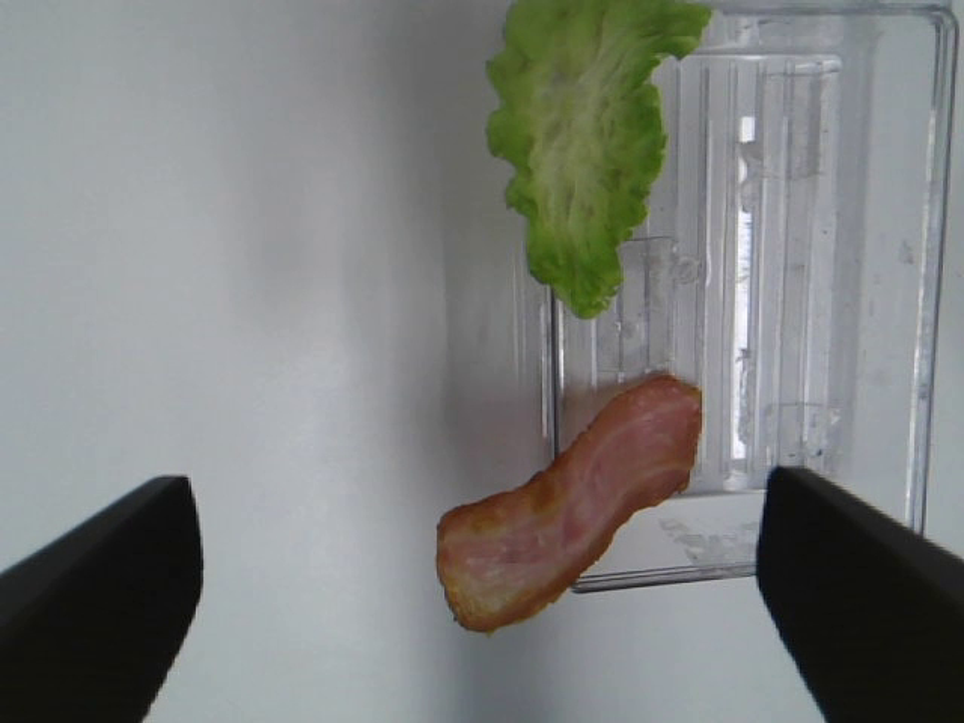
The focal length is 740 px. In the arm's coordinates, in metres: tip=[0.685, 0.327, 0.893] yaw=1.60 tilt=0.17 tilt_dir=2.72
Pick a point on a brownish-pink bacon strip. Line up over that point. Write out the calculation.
Brownish-pink bacon strip: at (514, 549)
Going straight down, the gripper lands at: (438, 322)
Offset right in the picture ≈ 0.020 m
Offset up in the picture ≈ -0.057 m
Picture right, in the arm's axes = (cos(yaw), sin(yaw)) = (cos(1.60), sin(1.60)) = (-0.029, 1.000)
Picture up, in the arm's axes = (-sin(yaw), cos(yaw)) = (-1.000, -0.029)
Move = offset right · picture right + offset up · picture up = 0.020 · (-0.029, 1.000) + (-0.057) · (-1.000, -0.029) = (0.056, 0.022) m
Goal = tip + move = (0.685, 0.327) + (0.056, 0.022) = (0.741, 0.349) m
Distance to move = √(0.056² + 0.022²) = 0.060 m
Lined up already (within 0.02 m)? 0.060 ≥ 0.02, so no
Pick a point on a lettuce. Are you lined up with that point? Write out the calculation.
Lettuce: at (577, 121)
Going straight down, the gripper lands at: (438, 322)
Offset right in the picture ≈ 0.041 m
Offset up in the picture ≈ 0.071 m
Picture right, in the arm's axes = (cos(yaw), sin(yaw)) = (cos(1.60), sin(1.60)) = (-0.029, 1.000)
Picture up, in the arm's axes = (-sin(yaw), cos(yaw)) = (-1.000, -0.029)
Move = offset right · picture right + offset up · picture up = 0.041 · (-0.029, 1.000) + 0.071 · (-1.000, -0.029) = (-0.072, 0.039) m
Goal = tip + move = (0.685, 0.327) + (-0.072, 0.039) = (0.613, 0.366) m
Distance to move = √((-0.072)² + 0.039²) = 0.082 m
Lined up (within 0.02 m)? 0.082 ≥ 0.02, so no
